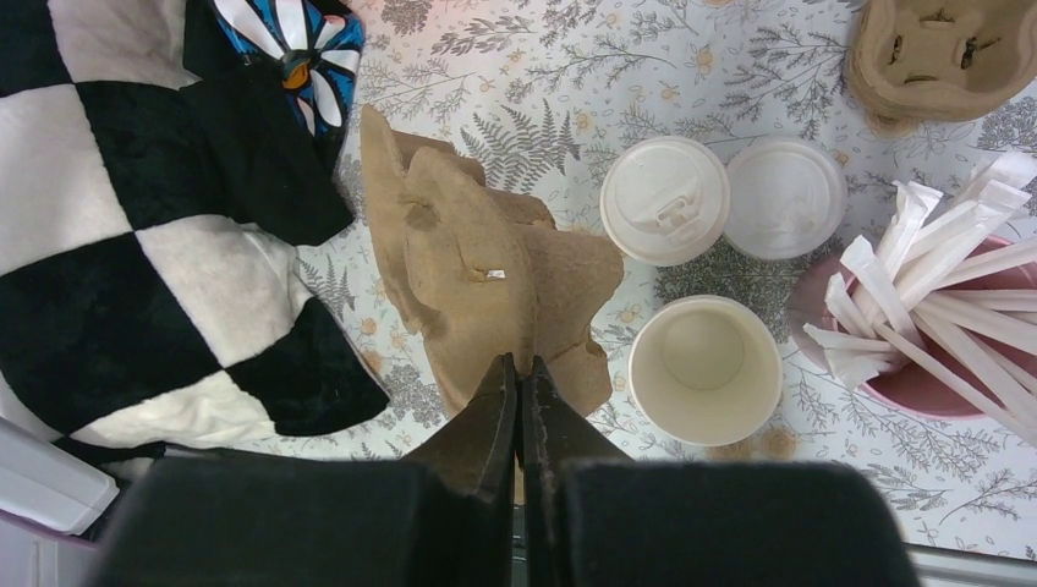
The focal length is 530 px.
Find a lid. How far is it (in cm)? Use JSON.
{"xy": [664, 188], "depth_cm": 36.2}
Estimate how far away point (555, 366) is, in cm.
16.8
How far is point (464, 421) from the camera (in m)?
0.095
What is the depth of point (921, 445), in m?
0.418
